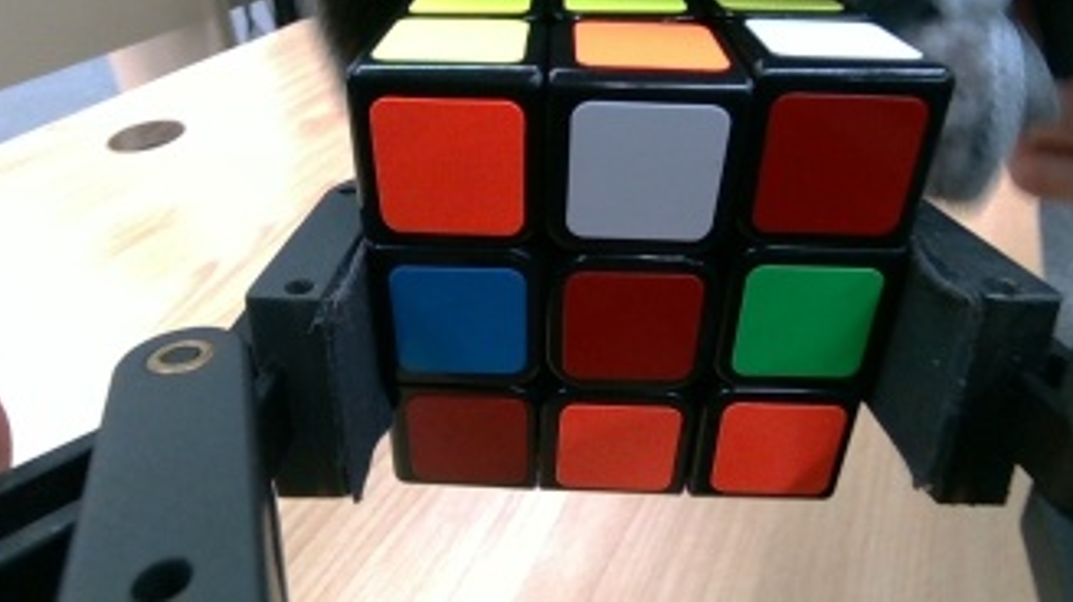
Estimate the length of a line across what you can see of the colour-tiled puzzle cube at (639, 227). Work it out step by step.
Physical size ≈ 6.1 cm
Edges: (365, 214), (904, 240)
Size in pixels = √((904 - 365)² + (240 - 214)²) = 540 px
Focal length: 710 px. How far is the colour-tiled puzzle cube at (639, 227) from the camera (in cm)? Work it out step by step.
Distance = focal length · physical size / size in pixels = 710 · 6.1 / 540 = 8.0 cm
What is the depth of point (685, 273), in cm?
8.3
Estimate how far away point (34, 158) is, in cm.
45.0
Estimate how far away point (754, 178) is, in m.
0.08
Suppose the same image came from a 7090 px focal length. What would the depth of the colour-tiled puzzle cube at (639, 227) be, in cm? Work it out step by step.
Distance = focal length · physical size / size in pixels = 7090 · 6.1 / 540 = 80.1 cm
